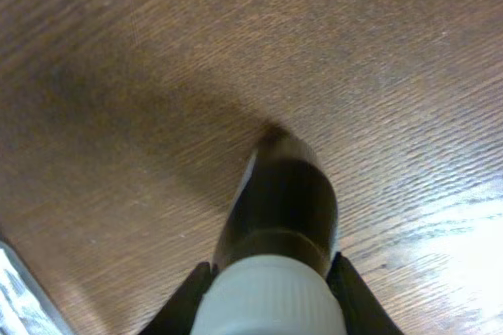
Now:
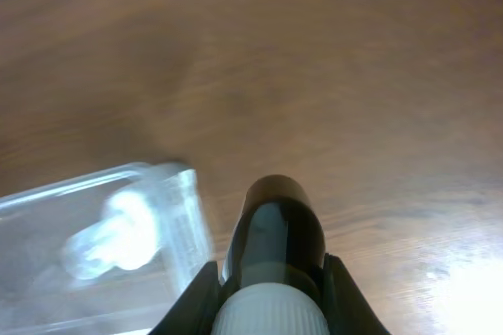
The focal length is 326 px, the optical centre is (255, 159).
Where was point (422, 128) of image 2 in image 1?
[432, 69]
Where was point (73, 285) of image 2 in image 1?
out of view
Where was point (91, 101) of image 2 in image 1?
out of view
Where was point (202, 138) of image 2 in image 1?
[19, 179]
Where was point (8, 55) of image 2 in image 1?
out of view
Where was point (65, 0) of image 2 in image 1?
out of view
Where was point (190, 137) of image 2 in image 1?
out of view
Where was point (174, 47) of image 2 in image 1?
out of view
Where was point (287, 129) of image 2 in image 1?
[175, 127]
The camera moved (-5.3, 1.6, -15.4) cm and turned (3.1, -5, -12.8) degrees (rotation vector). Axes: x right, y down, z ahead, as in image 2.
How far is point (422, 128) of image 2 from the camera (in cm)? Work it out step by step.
Same point in image 1: (432, 69)
Lens distortion: small
With the camera's turn undone = (432, 69) rotated by (-3.1, 5, 12.8) degrees = (483, 129)
Disparity in x = 483 - 422 = 61 px
Pixels from centre = 483 - 255 = 228 px
Depth = (focal length * move right - pixels from centre * move ahead) / disparity = (326 * (-5.3) - 228 * (-15.4)) / 61 = (-1727.8 - (-3511.2)) / 61 = 1783.4 / 61 = 29.2 cm
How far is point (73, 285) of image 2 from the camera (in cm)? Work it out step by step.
Same point in image 1: out of view, so can't triangulate
Estimated depth ~ 37.3 cm
